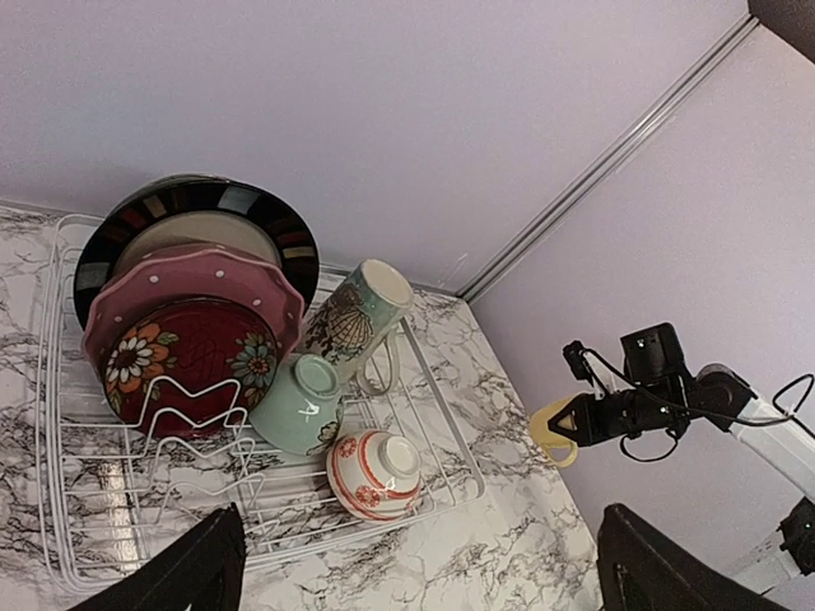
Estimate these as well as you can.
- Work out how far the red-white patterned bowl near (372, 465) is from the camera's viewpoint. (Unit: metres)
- ~0.411 meters.
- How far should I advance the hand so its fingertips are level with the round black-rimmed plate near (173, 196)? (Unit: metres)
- ~0.218 meters.
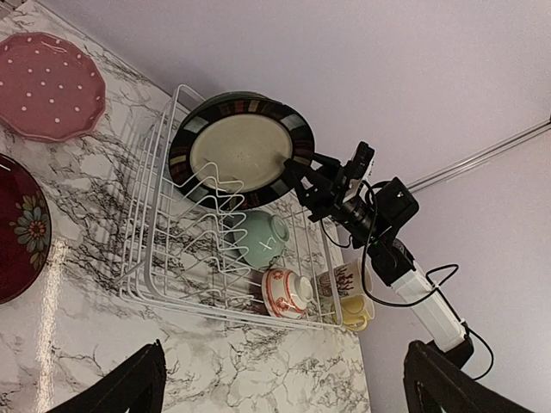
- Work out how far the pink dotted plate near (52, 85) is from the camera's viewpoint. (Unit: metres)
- ~0.290 meters.
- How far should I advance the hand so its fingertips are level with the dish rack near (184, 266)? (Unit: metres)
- ~0.276 meters.
